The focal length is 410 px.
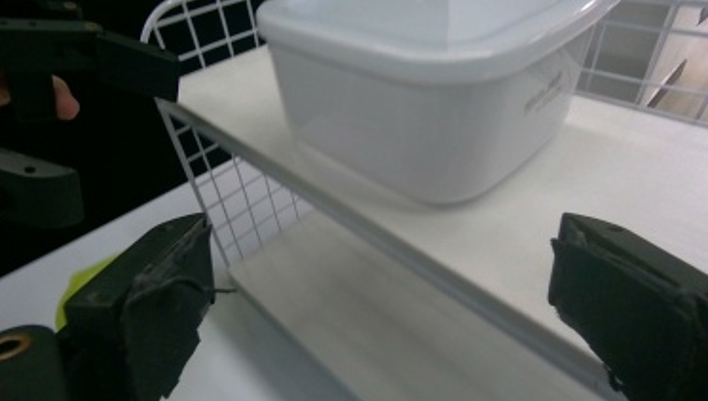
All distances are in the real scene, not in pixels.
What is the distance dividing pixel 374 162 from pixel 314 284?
0.23 meters

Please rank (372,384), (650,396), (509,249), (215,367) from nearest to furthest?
1. (650,396)
2. (509,249)
3. (372,384)
4. (215,367)

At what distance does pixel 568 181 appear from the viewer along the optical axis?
0.563 ft

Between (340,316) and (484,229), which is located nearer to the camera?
(484,229)

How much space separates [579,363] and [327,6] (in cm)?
16.0

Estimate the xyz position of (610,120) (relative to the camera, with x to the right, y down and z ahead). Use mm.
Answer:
(126, -39, 204)

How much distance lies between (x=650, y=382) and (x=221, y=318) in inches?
14.38

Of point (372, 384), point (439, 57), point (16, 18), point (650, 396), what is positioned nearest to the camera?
point (650, 396)

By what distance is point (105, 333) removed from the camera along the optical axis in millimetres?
61

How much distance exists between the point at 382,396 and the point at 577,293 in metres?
0.25

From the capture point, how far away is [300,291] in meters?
0.37

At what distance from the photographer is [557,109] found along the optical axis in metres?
0.17

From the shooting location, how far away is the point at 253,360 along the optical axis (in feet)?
1.13

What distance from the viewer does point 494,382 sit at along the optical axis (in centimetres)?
29.5

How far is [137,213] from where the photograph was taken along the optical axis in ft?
1.68

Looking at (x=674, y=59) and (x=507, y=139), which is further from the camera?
(x=674, y=59)

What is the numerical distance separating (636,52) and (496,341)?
1458 mm

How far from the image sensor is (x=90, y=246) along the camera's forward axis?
47.6 centimetres

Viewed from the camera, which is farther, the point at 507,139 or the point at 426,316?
the point at 426,316

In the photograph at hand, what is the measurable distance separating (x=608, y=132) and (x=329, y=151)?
13.2 cm

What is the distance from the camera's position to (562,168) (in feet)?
0.58

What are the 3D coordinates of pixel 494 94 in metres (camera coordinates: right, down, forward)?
(0.044, -0.033, 0.130)

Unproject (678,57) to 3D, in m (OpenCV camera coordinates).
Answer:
(1.359, -0.596, 1.757)
